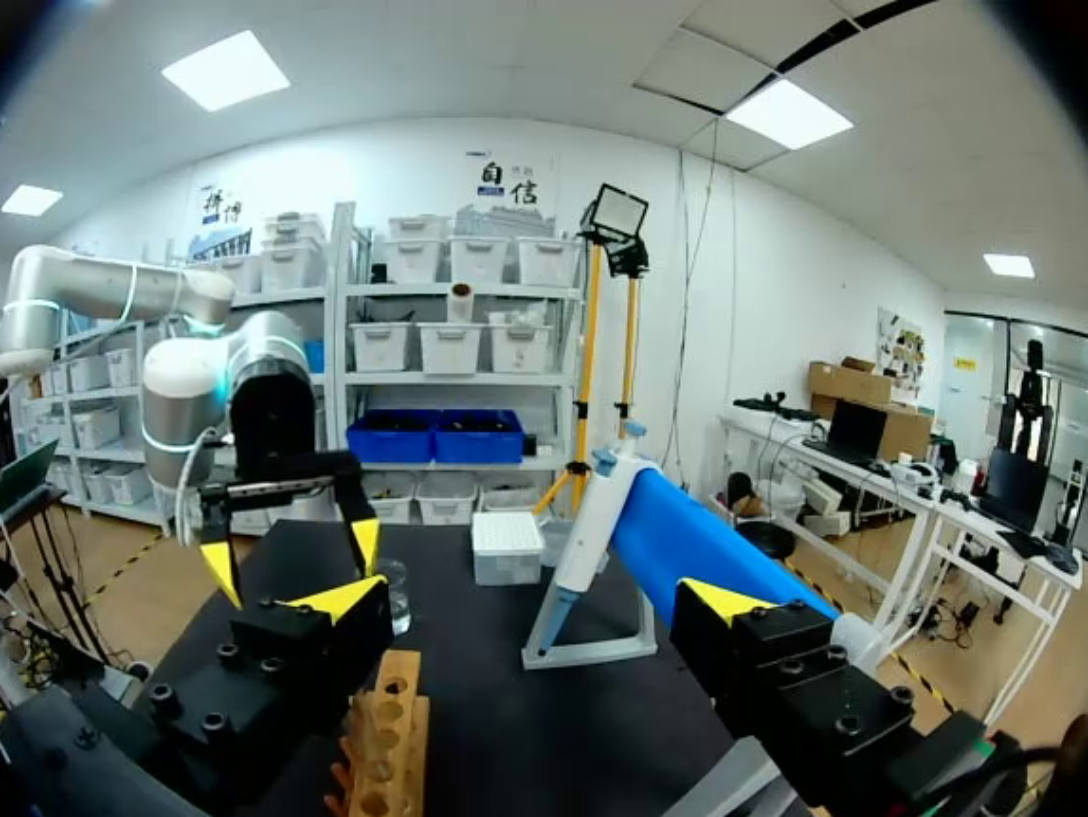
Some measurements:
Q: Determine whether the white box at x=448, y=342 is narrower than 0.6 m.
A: Yes.
